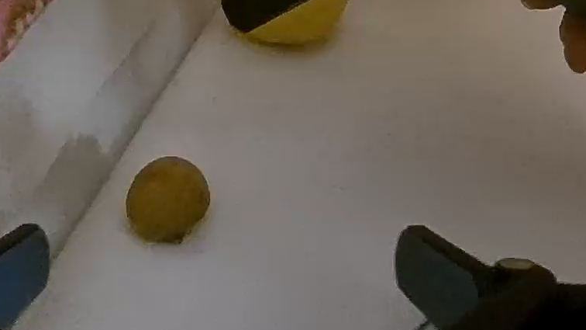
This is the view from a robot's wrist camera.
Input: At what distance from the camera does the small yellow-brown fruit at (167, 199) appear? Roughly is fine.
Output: ~185 mm.
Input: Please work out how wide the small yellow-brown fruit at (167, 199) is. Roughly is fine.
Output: ~31 mm.
